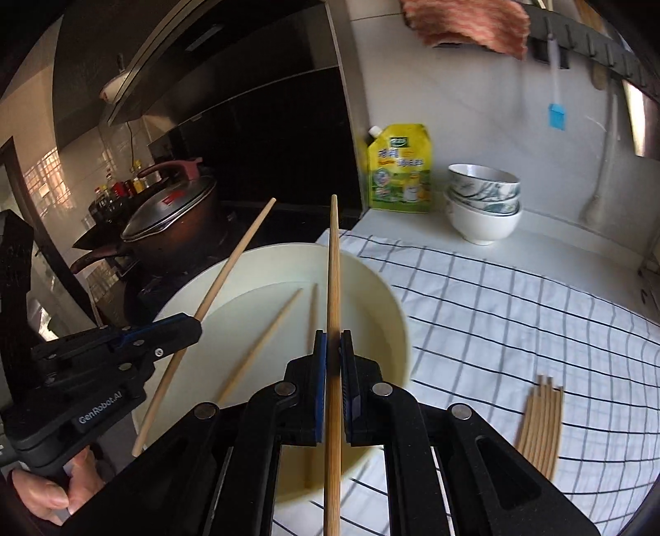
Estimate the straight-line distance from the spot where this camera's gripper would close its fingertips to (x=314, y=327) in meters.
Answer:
0.15

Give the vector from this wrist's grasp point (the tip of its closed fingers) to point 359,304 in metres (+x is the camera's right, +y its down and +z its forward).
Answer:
(0.031, -0.010, 0.158)

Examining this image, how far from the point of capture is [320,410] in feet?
0.25

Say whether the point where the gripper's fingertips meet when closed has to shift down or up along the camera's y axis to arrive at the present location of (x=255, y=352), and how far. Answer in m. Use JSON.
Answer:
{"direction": "down", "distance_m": 0.041}

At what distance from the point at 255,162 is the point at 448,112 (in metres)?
0.43

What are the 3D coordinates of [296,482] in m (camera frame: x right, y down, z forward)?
(-0.028, 0.164, 0.158)

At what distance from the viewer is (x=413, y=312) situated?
0.975 feet

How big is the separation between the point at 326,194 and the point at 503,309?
0.39 metres

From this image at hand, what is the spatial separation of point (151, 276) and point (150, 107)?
2.376 ft

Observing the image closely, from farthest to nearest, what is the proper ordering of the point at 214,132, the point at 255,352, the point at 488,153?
the point at 214,132, the point at 488,153, the point at 255,352

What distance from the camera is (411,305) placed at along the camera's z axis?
0.31 meters

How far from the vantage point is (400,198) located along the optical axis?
1.505 ft

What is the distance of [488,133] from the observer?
0.32 metres

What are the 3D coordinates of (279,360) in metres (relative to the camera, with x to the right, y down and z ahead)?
(-0.054, 0.083, 0.254)

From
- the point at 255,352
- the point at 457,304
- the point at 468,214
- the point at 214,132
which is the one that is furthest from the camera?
the point at 214,132

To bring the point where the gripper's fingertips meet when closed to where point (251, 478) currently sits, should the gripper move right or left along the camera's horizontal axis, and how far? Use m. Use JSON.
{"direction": "left", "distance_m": 0.020}

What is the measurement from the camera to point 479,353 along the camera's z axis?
0.24m

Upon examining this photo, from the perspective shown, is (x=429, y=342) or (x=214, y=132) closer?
(x=429, y=342)

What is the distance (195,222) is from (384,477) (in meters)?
0.39

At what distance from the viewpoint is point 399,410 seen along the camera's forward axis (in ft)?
0.22

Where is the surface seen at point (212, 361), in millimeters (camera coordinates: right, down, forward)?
(-139, 94, 265)

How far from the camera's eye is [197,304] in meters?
0.30

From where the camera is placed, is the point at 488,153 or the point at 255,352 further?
the point at 488,153

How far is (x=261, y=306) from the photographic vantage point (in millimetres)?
315

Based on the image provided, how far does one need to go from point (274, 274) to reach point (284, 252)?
3.7 cm

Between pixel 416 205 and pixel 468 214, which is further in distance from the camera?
pixel 416 205

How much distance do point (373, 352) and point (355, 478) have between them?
0.13m
